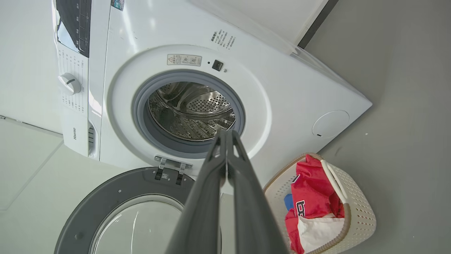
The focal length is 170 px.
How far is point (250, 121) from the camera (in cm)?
54.3
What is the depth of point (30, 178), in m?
0.98
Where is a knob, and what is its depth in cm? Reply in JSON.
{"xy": [69, 84], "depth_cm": 43.3}
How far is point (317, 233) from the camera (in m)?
0.45
